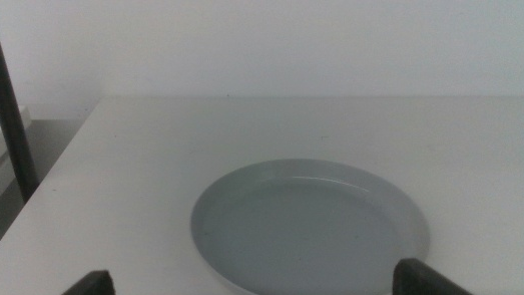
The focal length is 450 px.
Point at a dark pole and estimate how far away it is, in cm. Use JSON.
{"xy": [0, 75], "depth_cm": 38.3}
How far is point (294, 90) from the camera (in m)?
0.63
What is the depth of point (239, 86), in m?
0.63
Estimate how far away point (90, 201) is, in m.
0.42
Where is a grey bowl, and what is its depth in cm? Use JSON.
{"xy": [308, 227], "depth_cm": 38.5}
